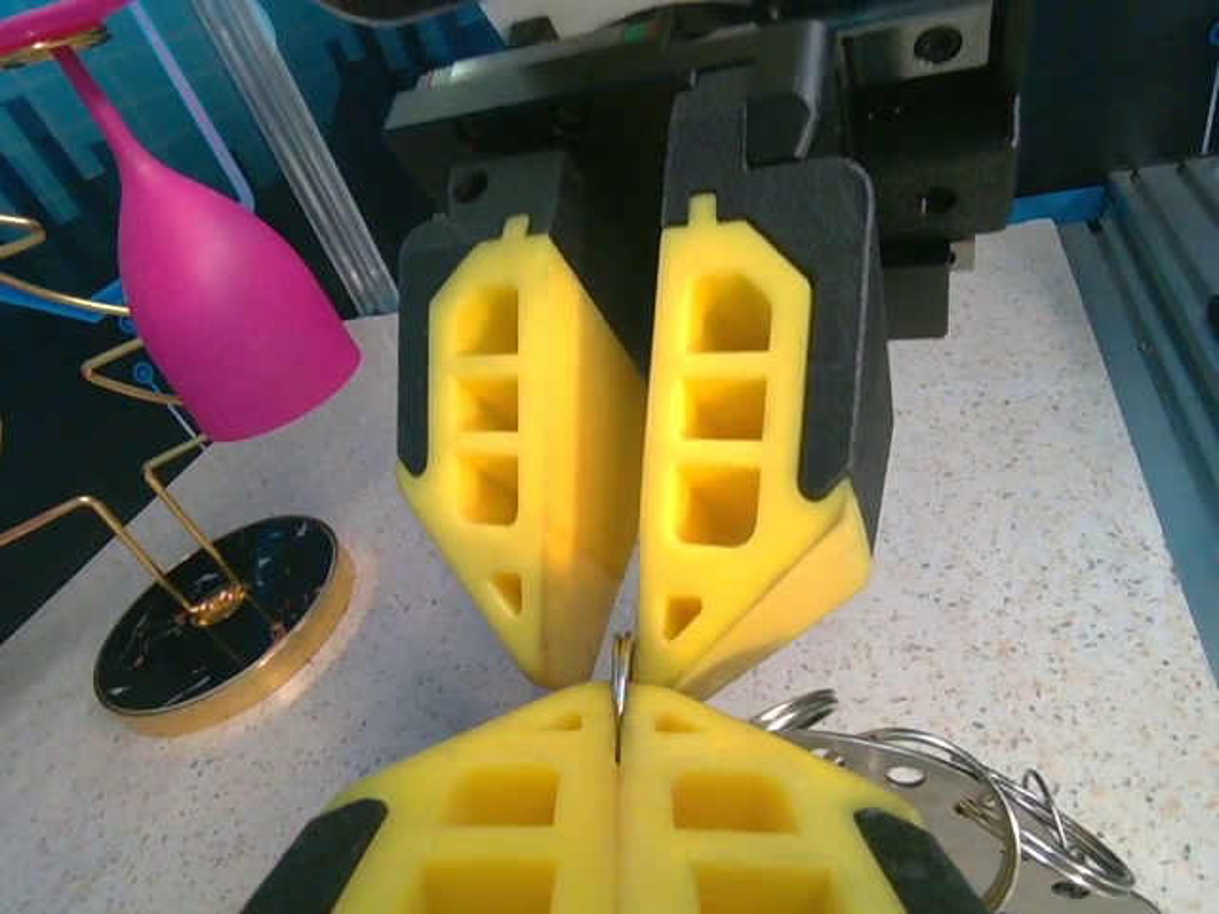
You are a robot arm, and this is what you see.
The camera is 27.8 cm above the work surface.
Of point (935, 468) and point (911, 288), point (935, 468) is lower.
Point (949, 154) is 23.4 cm above the work surface.
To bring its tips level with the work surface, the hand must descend 19.8 cm.
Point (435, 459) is 22.3 cm above the work surface.
